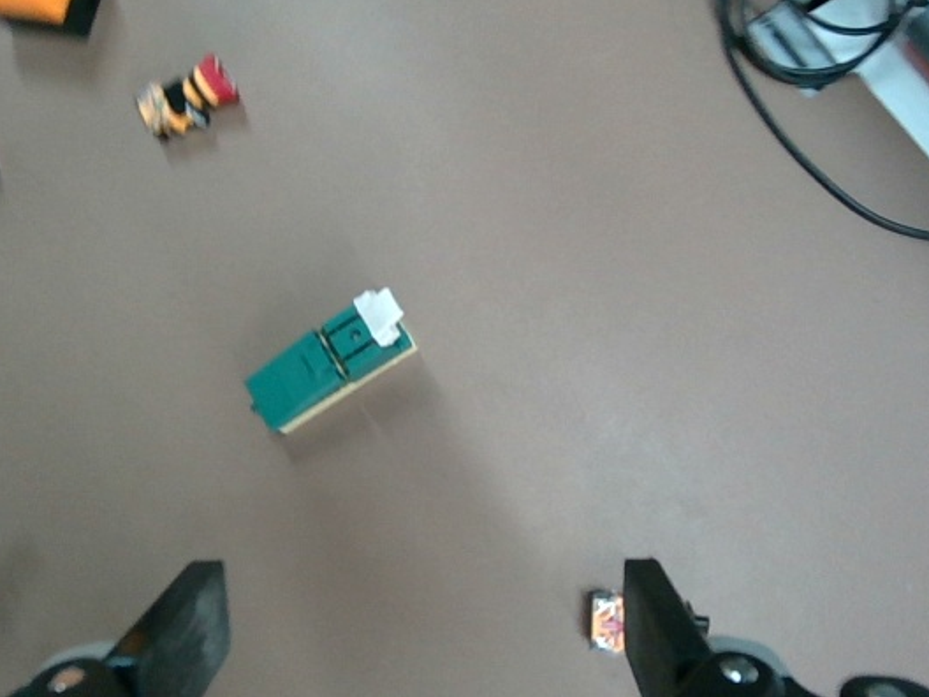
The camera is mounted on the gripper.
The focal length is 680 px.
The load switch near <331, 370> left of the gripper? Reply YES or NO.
YES
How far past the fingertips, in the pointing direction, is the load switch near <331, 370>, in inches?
Something like 12.7in.
